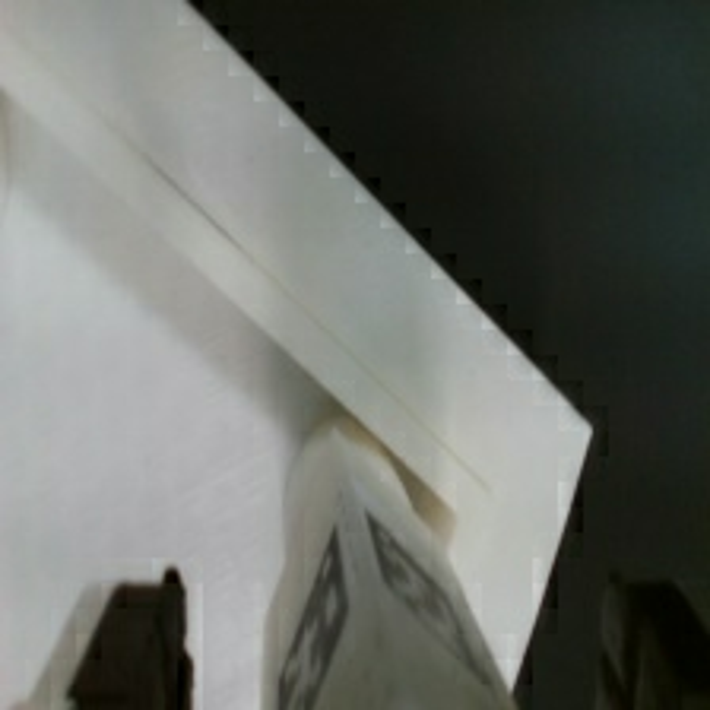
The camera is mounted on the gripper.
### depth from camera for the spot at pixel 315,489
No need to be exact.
11 centimetres

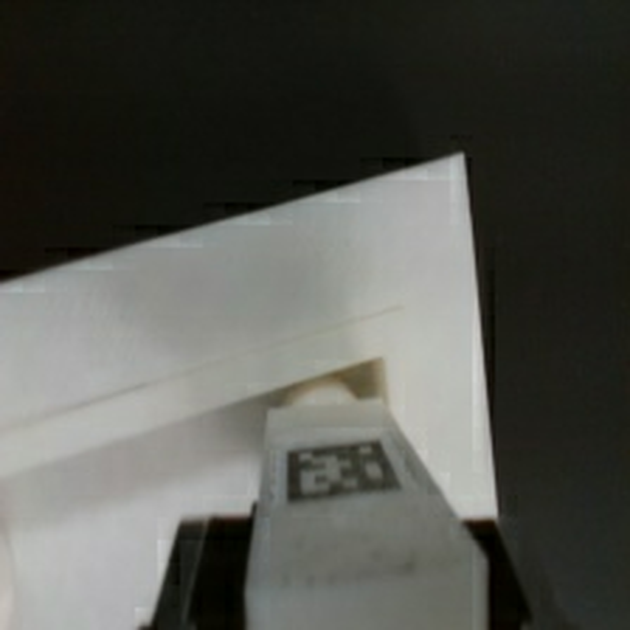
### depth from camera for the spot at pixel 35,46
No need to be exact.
14 centimetres

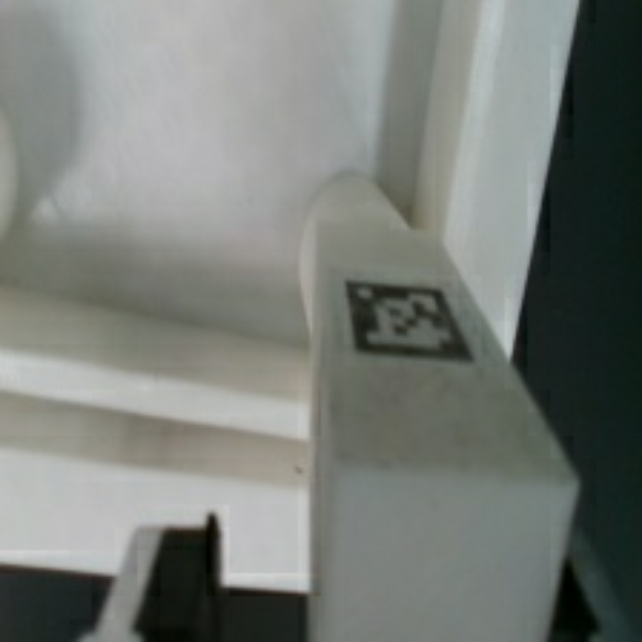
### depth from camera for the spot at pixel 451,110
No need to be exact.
12 centimetres

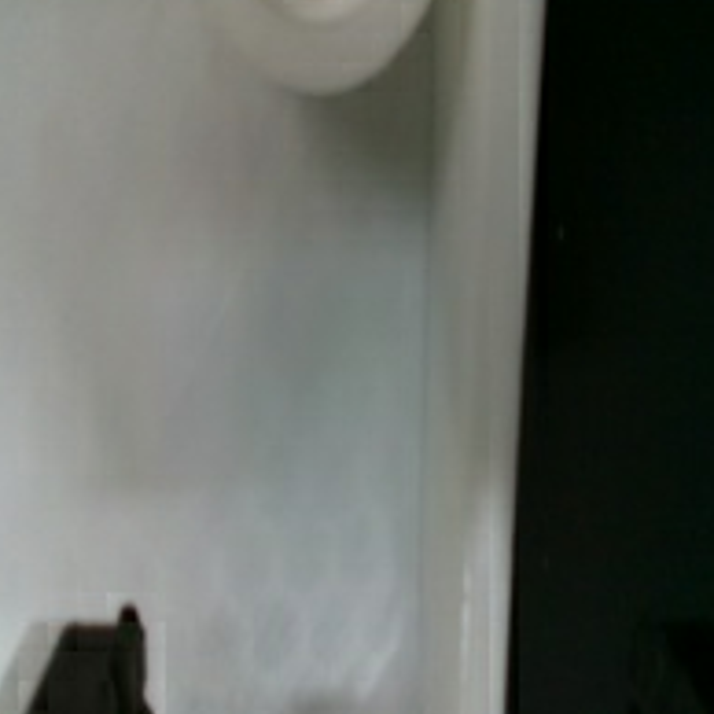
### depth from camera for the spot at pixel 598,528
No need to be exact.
12 centimetres

